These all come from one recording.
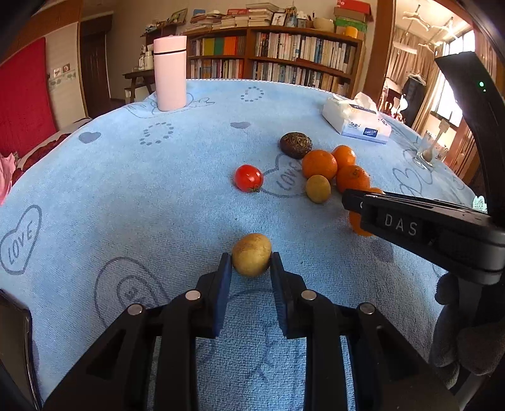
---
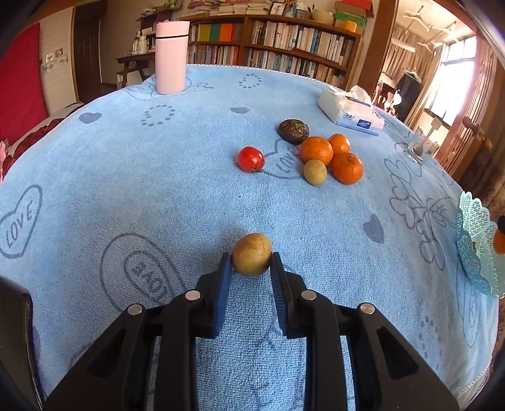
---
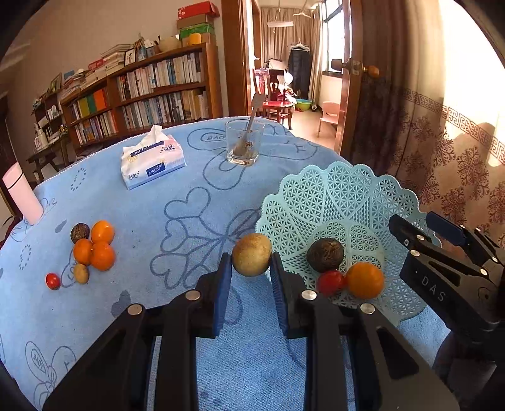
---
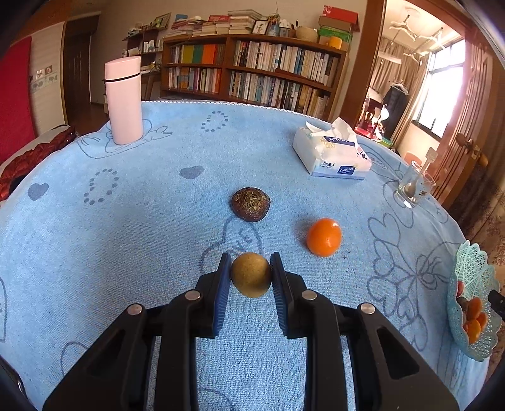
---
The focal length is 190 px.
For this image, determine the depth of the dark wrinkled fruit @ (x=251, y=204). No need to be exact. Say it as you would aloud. Twenty centimetres
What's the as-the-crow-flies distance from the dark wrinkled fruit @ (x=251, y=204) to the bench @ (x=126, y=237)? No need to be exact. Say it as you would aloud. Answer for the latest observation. Thirteen centimetres
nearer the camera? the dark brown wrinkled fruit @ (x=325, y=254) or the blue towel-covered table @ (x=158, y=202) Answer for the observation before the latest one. The dark brown wrinkled fruit
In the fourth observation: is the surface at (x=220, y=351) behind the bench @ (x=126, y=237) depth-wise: Nope
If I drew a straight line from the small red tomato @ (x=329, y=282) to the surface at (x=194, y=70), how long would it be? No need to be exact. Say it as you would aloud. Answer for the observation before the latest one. One hundred thirty centimetres
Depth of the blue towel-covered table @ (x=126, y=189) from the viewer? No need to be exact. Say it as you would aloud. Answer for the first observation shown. Seventeen centimetres
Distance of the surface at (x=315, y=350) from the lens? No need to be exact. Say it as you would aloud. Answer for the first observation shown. Five centimetres
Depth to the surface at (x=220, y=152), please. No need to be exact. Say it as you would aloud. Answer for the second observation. Twenty-one centimetres
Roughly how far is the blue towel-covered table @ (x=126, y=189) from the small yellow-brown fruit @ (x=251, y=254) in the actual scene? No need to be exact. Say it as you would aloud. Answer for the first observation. Fourteen centimetres
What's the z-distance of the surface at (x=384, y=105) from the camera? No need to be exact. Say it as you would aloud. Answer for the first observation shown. Two hundred eleven centimetres
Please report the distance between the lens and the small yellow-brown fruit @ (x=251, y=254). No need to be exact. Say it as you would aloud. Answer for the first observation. Eleven centimetres
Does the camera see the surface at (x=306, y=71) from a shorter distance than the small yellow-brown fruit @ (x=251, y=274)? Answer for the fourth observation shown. Nope
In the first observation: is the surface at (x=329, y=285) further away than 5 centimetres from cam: Yep
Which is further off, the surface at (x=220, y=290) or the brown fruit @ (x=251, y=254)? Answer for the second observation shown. The brown fruit @ (x=251, y=254)
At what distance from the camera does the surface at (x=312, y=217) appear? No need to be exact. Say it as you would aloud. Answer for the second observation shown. Seventeen centimetres
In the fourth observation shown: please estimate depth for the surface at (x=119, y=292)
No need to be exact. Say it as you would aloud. Thirteen centimetres
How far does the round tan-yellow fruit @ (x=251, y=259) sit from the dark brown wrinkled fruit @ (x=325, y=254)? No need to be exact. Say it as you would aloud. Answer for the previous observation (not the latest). Eleven centimetres
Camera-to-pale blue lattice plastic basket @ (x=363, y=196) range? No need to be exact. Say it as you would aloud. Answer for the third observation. Twenty-four centimetres
